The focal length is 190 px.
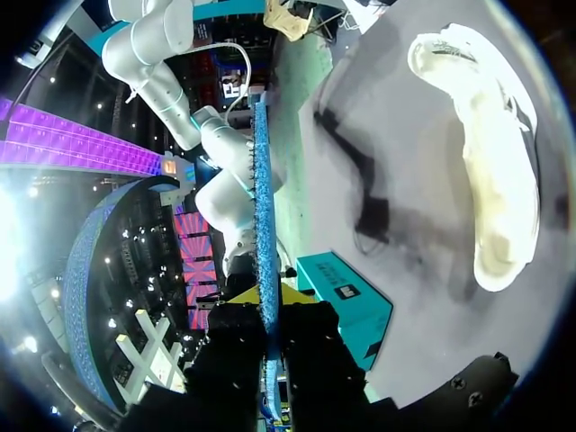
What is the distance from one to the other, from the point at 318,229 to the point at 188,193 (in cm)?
624.2

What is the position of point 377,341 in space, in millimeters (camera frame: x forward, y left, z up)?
(366, -247, -325)

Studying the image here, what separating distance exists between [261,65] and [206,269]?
6.65 m

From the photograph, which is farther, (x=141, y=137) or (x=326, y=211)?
(x=141, y=137)

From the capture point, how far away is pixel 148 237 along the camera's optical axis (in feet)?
16.31

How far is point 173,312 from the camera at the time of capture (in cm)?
541.7

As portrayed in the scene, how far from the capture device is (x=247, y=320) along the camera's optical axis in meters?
0.07

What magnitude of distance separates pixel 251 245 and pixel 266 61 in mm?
5351

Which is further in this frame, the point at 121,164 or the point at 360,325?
the point at 121,164

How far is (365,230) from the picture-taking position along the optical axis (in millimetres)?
455

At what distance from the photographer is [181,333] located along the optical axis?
5469mm

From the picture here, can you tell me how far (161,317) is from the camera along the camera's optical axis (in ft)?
15.60

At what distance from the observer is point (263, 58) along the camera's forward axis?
3666mm

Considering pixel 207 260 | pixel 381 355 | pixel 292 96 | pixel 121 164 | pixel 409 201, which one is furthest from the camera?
pixel 207 260

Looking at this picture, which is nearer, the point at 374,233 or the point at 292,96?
the point at 374,233

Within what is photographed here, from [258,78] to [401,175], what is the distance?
567.8 cm

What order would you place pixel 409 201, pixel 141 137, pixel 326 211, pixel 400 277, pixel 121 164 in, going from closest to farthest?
pixel 409 201
pixel 400 277
pixel 326 211
pixel 121 164
pixel 141 137

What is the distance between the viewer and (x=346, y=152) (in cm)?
48.6

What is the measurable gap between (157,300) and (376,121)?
6842mm

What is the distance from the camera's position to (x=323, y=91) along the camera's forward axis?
0.53m

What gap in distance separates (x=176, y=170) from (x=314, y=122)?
654.5 cm

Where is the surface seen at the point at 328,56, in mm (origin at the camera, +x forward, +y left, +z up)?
(1543, -535, 1799)

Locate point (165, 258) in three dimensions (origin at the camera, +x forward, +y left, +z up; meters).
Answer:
(5.571, 4.005, -1.486)
